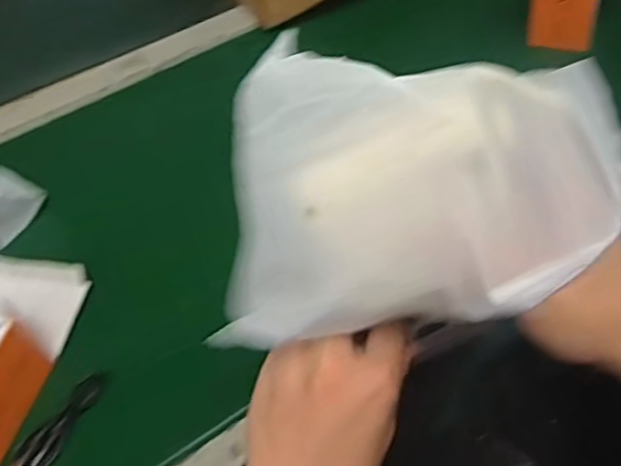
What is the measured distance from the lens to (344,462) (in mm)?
301

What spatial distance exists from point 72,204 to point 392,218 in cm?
51.8

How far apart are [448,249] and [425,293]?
2.1 cm

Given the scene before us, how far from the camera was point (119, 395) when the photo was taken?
67.8 cm

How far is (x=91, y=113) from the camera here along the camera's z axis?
2.288 feet

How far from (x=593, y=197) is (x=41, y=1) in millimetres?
790

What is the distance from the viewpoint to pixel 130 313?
27.76 inches

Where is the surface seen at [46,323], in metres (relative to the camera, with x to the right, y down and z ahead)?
(-0.197, 0.068, 0.529)

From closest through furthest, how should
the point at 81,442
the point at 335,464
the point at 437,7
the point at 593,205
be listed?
the point at 593,205 → the point at 335,464 → the point at 81,442 → the point at 437,7

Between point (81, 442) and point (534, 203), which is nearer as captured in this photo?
point (534, 203)

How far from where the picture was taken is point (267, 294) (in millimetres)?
277

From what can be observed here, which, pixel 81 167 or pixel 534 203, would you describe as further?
pixel 81 167

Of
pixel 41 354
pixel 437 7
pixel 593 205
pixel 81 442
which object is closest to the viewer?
pixel 593 205

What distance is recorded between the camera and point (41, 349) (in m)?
0.521

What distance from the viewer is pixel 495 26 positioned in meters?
0.800

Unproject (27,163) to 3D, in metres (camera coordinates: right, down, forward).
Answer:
(-0.270, -0.070, 0.667)

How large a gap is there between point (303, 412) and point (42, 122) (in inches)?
19.68

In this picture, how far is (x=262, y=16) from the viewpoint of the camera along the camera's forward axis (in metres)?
0.719

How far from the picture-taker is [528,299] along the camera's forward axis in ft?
0.809

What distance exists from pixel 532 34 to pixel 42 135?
51.4 centimetres

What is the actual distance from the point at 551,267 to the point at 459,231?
0.039m

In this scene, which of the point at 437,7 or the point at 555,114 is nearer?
the point at 555,114

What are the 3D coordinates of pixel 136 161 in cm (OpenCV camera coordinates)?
(-18.3, -7.9, 72.0)
